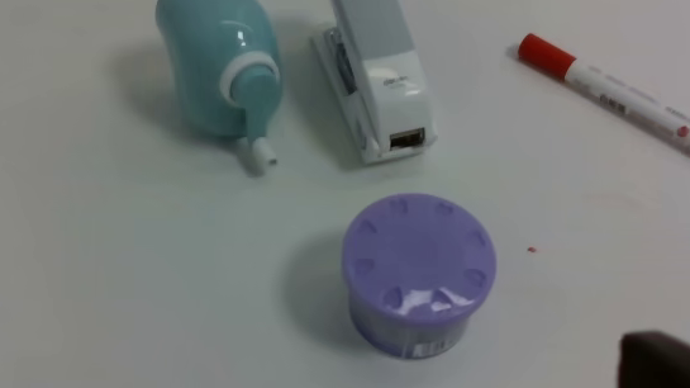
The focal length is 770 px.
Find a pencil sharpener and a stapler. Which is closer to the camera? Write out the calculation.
Pencil sharpener: at (417, 261), depth: about 36.4 cm
Stapler: at (375, 47), depth: about 44.2 cm
Comparison: 36.4 < 44.2
Closer: pencil sharpener
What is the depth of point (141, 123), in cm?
50.2
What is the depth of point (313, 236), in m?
0.44
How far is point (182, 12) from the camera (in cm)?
43.5
